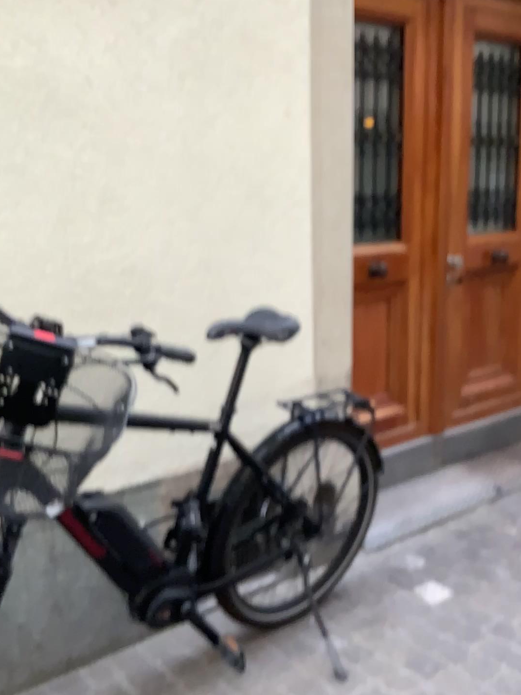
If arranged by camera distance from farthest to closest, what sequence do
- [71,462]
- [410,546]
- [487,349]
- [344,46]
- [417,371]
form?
[487,349]
[417,371]
[410,546]
[344,46]
[71,462]

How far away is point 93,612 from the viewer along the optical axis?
2.32m

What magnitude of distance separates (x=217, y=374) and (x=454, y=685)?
112 cm

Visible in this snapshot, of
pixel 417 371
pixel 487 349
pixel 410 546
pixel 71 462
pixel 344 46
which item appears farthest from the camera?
pixel 487 349

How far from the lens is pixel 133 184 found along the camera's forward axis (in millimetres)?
2223

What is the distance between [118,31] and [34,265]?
663 millimetres

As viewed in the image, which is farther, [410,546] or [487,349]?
[487,349]

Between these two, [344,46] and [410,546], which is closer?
[344,46]

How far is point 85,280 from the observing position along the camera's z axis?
2174 millimetres

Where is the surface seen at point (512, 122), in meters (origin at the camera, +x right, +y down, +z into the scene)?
(1.20, -1.07, 3.75)

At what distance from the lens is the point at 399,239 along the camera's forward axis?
338 cm

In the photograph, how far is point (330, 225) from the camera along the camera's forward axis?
2.72 meters

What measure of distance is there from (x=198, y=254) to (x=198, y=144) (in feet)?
1.05

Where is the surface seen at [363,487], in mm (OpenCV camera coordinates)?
(330, 452, 2527)

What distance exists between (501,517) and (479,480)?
1.16 feet

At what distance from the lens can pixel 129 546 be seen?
195 centimetres

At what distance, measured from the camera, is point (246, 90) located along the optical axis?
95.0 inches

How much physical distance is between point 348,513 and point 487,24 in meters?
2.27

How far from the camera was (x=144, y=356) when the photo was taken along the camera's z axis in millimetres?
1886

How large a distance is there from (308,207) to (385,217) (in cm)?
77

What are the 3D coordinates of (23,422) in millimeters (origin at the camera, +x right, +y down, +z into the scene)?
(-420, 133, 1410)

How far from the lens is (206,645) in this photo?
236 centimetres
